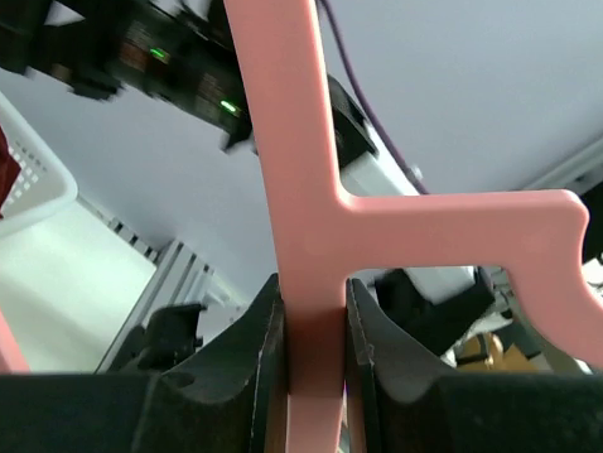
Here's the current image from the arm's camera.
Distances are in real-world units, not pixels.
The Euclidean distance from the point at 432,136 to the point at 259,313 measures 66.0 centimeters.
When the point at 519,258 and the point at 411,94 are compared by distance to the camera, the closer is the point at 519,258.
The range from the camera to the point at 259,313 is 11.1 centimeters.
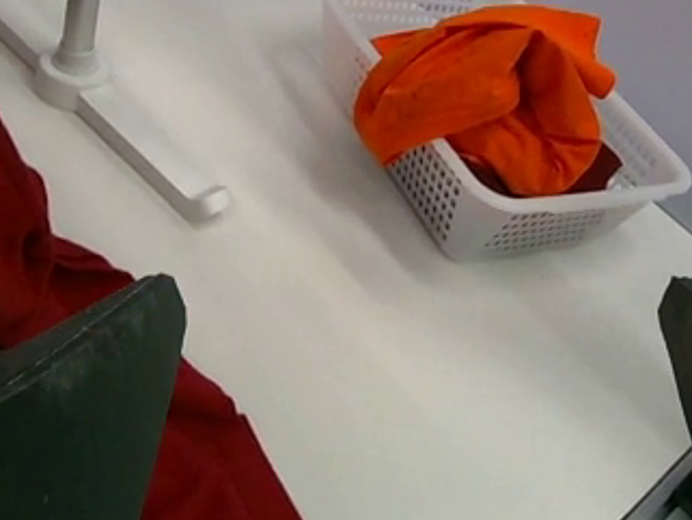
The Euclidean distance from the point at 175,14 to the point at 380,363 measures 44.8 centimeters.
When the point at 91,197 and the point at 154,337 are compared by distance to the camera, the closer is the point at 154,337.
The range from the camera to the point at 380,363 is 61.2 centimeters.
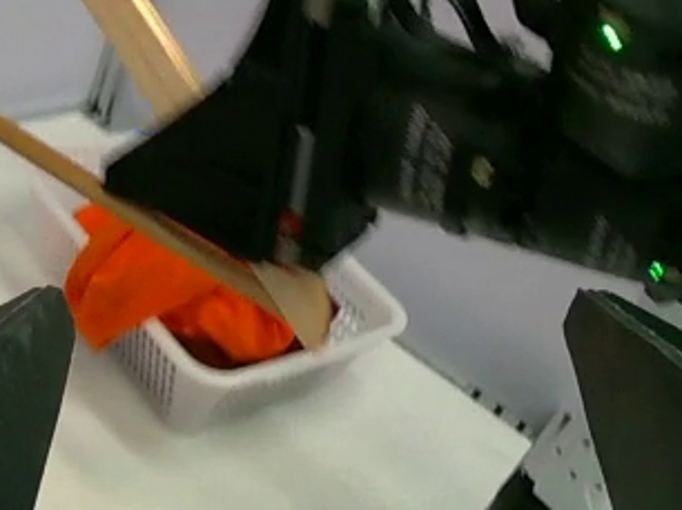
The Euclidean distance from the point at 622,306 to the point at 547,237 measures 12.8 centimeters.
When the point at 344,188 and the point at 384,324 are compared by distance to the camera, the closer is the point at 344,188.
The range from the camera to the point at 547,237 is 25.8 centimeters.
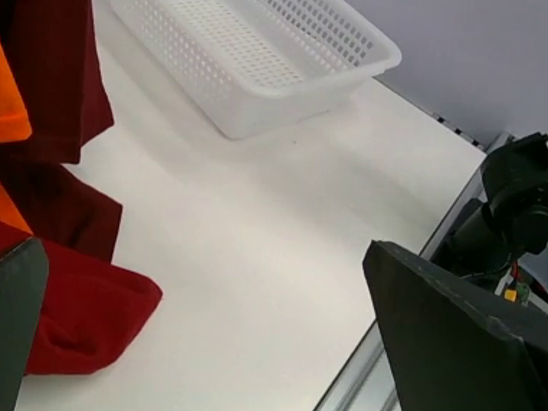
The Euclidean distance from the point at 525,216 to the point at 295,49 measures 39.1 centimeters.
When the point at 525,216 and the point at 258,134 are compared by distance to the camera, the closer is the point at 525,216.
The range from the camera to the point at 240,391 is 44.3 centimeters.
